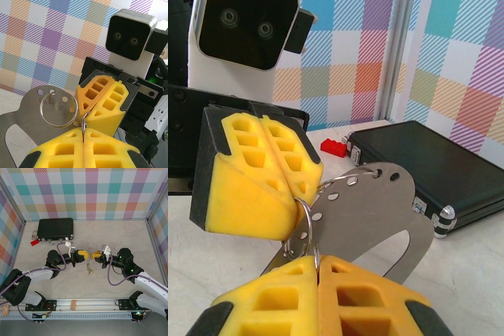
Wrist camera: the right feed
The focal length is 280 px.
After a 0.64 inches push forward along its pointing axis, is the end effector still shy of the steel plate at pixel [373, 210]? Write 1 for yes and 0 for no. 1
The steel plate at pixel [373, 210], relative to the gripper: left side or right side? Going by the photo, right.
